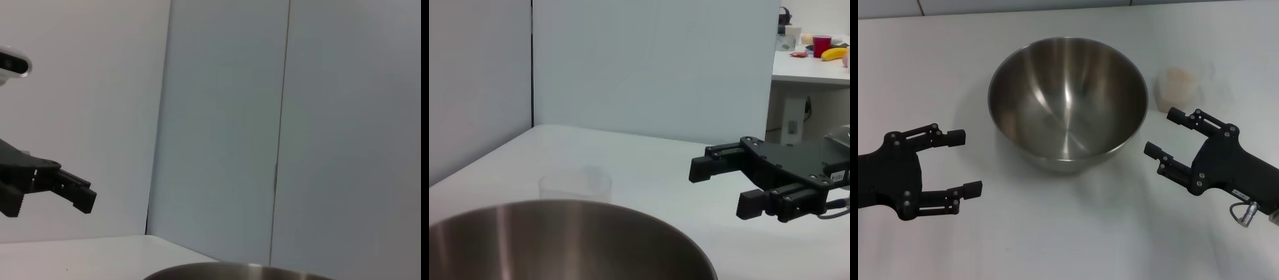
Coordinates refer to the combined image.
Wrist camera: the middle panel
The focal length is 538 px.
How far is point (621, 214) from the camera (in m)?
0.431
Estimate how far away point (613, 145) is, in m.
0.857
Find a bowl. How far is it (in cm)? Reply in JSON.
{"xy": [530, 264], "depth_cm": 43.6}
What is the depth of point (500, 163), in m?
0.767
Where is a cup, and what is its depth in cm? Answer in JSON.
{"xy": [574, 183], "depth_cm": 52.3}
